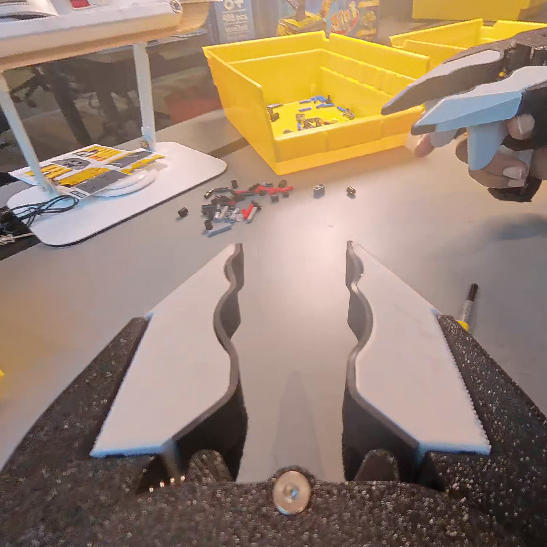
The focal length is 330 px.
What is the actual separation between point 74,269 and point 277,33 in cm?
52.1

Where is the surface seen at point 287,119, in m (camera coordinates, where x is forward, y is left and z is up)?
(0.561, -0.028, 0.255)

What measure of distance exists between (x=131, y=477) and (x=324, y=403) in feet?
0.501

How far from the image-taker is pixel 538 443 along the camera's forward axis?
0.191 ft

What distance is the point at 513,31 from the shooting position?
0.513m

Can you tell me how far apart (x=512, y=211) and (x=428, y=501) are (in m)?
0.355

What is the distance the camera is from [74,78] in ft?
6.679

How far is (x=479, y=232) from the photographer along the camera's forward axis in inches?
11.61

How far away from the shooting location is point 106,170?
448 millimetres

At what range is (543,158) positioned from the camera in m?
0.259

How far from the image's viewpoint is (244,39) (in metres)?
0.573

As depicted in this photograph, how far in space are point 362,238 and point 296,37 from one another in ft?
1.470

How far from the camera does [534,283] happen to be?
9.51 inches

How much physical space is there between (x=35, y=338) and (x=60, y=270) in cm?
8.0

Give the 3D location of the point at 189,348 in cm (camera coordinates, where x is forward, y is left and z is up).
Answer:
(8.5, 2.0, -1.9)

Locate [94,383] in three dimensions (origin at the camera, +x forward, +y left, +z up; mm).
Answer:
(77, 39, -25)

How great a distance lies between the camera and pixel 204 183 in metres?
0.425
